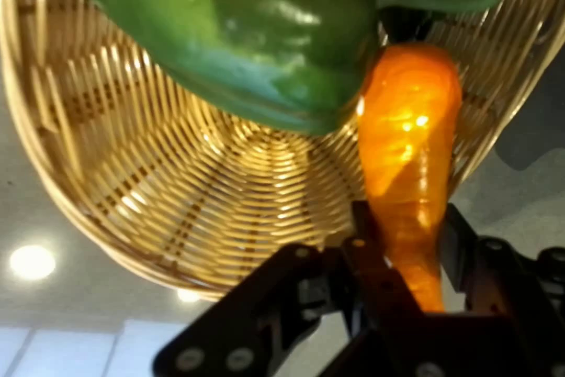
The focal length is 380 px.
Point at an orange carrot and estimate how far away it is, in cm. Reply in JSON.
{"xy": [410, 146], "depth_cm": 13.6}
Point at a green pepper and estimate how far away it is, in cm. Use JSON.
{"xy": [251, 68], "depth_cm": 9.8}
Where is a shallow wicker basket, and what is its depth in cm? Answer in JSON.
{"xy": [172, 225], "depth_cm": 16.8}
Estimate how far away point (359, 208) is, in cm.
15.8
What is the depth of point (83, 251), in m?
0.213
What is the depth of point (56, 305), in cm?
22.9
